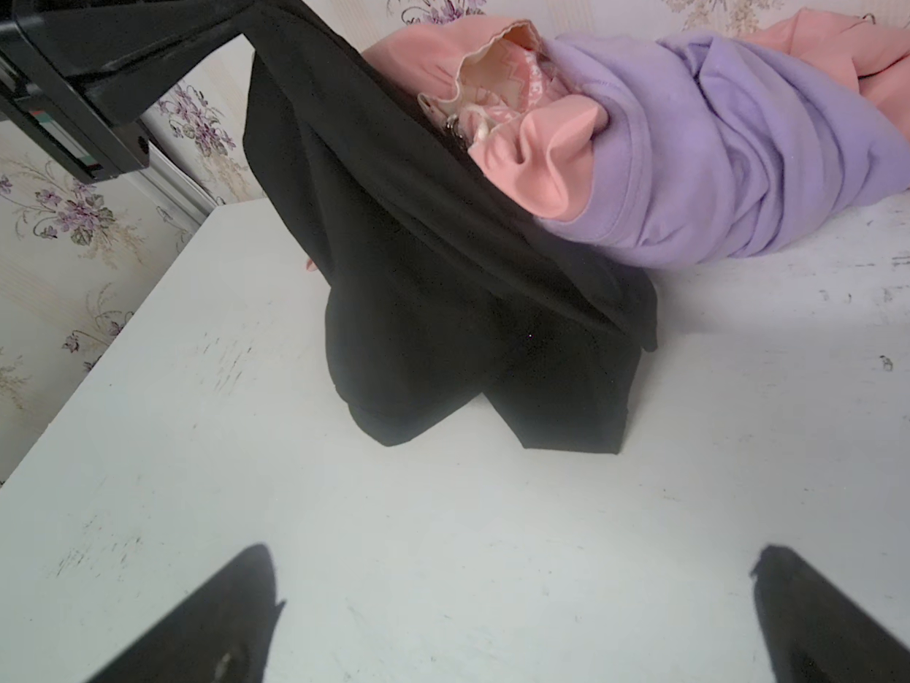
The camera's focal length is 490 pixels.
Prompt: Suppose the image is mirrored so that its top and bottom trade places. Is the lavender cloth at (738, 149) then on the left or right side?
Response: Right.

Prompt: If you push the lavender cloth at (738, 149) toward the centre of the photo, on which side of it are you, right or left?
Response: Right.

